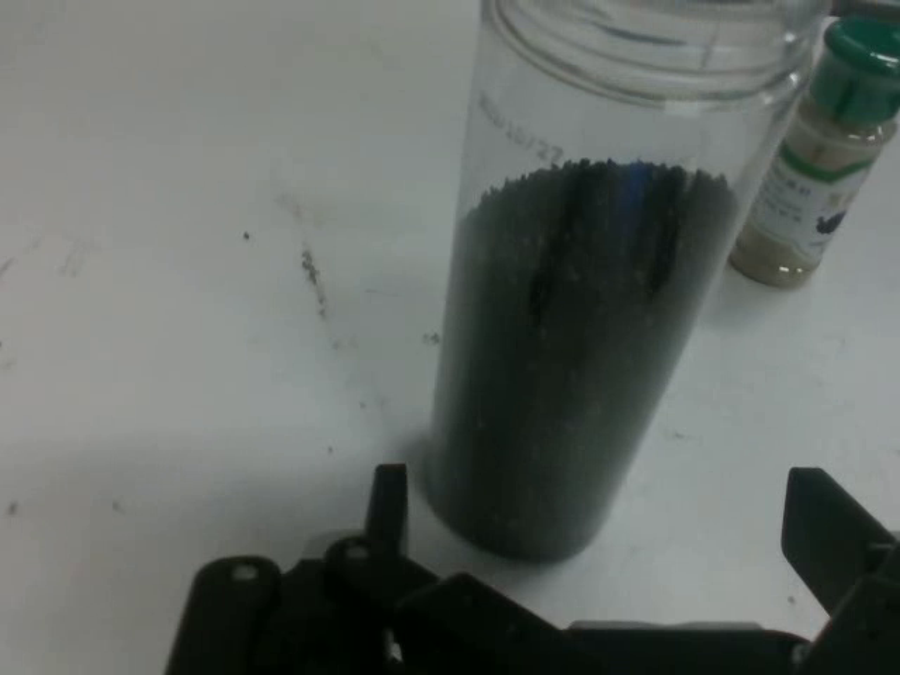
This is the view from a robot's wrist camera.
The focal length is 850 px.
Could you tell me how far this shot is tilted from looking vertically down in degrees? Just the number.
43

